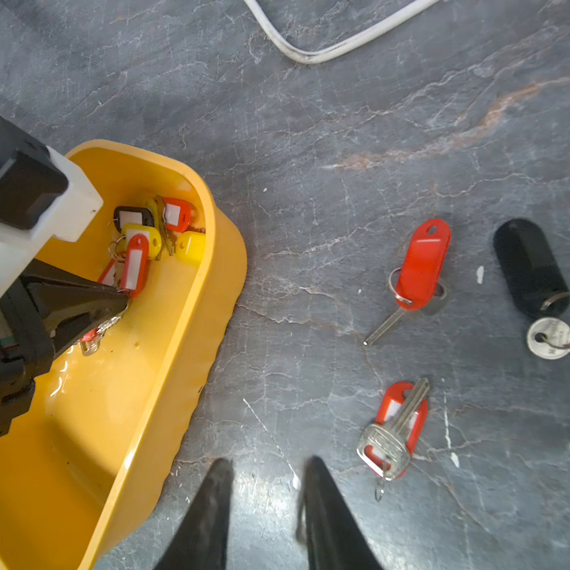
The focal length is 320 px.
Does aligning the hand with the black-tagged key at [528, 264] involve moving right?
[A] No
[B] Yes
[B] Yes

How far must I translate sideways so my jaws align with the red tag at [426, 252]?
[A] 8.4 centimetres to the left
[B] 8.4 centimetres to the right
[B] 8.4 centimetres to the right

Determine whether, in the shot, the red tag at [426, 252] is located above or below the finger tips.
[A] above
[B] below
[A] above

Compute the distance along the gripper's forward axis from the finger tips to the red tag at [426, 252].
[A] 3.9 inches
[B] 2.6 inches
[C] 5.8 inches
[A] 3.9 inches

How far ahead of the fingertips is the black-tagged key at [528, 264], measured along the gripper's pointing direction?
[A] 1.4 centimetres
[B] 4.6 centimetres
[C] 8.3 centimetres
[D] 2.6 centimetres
[C] 8.3 centimetres

